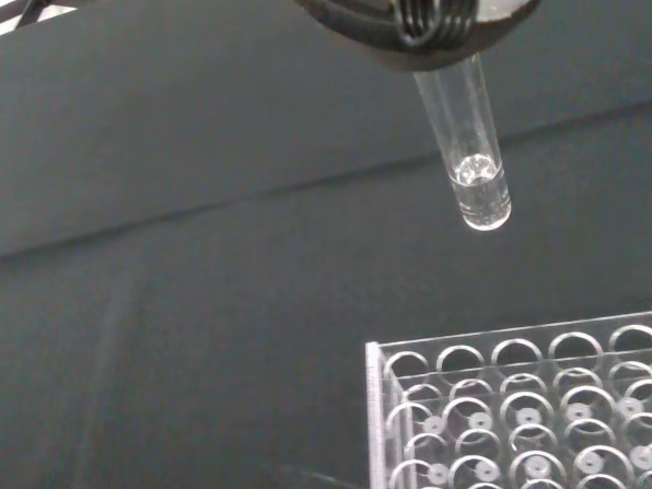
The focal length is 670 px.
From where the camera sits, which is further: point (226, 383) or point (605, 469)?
point (226, 383)

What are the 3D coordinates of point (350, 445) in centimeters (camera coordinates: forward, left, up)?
(36.4, -1.3, -11.0)

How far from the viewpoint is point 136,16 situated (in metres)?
0.702

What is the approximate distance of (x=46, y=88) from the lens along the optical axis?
67.6cm

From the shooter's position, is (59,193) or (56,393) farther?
(59,193)

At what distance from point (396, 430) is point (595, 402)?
0.100m

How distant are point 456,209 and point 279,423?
6.89 inches

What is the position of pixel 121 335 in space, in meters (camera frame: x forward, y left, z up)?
(0.460, 0.140, -0.062)

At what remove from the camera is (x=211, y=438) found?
0.394 metres

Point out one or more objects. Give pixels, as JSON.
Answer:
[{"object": "test tube", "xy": [470, 159]}]

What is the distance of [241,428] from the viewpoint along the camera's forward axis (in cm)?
39.1

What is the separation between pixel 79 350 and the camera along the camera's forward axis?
464 mm

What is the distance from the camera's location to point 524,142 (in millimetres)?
447

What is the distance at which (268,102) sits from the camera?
0.555 m

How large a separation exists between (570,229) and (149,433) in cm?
28.2

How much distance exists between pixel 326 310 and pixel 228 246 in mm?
99

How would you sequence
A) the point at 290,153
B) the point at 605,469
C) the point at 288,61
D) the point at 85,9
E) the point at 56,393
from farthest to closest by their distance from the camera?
the point at 85,9, the point at 288,61, the point at 290,153, the point at 56,393, the point at 605,469

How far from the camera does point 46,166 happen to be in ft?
1.970
